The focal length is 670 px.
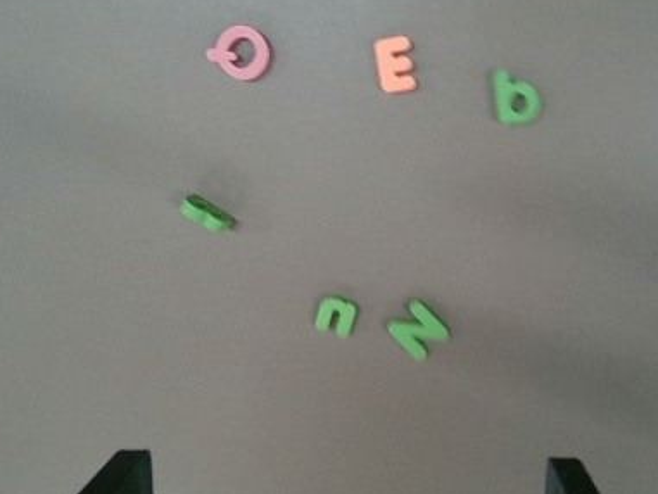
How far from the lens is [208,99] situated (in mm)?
435

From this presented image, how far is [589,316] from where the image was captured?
0.42 meters

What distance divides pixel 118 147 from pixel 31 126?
0.06 m

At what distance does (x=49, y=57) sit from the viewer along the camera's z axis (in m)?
0.45

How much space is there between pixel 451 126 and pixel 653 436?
0.822 ft

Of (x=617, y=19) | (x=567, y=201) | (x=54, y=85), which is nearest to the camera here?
(x=617, y=19)

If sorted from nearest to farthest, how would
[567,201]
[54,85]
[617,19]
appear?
1. [617,19]
2. [567,201]
3. [54,85]

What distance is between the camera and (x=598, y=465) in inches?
17.67

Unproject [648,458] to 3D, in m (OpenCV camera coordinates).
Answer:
(0.219, 0.145, 0.441)

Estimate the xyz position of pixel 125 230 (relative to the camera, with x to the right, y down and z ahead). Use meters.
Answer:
(-0.137, -0.011, 0.468)

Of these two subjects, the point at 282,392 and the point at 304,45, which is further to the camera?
the point at 282,392

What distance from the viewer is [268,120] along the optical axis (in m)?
0.43

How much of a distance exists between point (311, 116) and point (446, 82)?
0.09 m

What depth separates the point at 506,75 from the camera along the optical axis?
1.296ft

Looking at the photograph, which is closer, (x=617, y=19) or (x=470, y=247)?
(x=617, y=19)

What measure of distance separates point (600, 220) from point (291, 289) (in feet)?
0.68

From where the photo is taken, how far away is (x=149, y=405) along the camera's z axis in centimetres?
49.8

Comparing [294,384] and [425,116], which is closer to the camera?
[425,116]

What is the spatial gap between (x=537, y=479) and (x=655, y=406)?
0.10m

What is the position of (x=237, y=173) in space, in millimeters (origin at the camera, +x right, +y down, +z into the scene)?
(-59, -48, 444)

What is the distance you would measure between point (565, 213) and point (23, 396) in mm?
409

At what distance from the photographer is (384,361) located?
0.46 metres

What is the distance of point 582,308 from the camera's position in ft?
1.39
